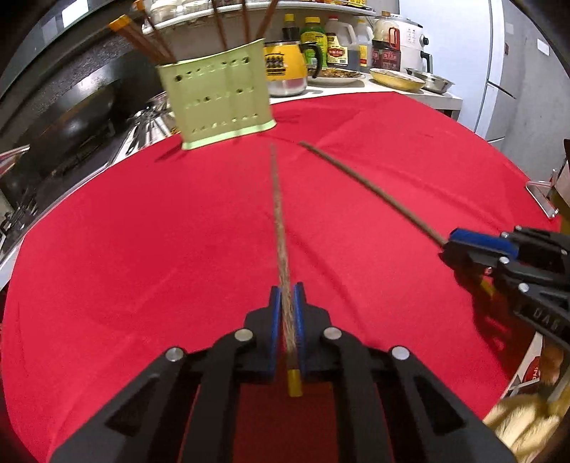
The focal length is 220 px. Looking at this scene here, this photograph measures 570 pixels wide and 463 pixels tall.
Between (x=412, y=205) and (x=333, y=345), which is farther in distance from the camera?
(x=412, y=205)

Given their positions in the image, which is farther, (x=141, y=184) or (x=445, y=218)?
(x=141, y=184)

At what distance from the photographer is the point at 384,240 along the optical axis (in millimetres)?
150

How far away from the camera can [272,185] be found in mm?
199

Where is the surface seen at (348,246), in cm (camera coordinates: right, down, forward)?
(4.5, 0.4, 15.0)

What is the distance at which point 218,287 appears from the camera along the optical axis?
0.456ft

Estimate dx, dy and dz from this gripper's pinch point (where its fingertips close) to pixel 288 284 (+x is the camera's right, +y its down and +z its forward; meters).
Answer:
(0.003, -0.008, 0.003)

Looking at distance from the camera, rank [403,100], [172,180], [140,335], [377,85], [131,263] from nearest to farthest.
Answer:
1. [140,335]
2. [131,263]
3. [172,180]
4. [403,100]
5. [377,85]

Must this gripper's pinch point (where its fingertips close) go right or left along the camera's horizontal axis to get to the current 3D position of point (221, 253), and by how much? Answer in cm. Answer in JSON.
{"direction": "left", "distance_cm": 4.6}

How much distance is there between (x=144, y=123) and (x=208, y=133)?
374 mm

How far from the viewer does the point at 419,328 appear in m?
0.11

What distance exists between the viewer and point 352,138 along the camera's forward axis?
0.25 metres

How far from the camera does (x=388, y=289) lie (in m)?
0.13

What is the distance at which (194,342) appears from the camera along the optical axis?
0.380ft

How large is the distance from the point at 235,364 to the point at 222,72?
0.942 ft

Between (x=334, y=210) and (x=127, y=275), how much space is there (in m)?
0.18

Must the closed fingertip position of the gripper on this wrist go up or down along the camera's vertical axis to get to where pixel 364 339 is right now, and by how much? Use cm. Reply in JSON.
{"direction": "down", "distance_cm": 2.2}

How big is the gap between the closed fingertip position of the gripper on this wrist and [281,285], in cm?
0.8

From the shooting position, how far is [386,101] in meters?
0.36

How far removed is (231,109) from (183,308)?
0.810 ft

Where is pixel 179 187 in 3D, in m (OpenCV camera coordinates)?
(-0.114, -0.058, 0.216)

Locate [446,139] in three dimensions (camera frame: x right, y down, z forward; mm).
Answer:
(263, -162, 255)

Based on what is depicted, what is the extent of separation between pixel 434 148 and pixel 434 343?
0.26m

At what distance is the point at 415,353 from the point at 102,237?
0.30 metres

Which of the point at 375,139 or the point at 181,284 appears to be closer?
the point at 181,284

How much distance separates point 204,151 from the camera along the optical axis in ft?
0.85

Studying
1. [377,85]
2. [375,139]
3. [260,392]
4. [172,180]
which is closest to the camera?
[260,392]
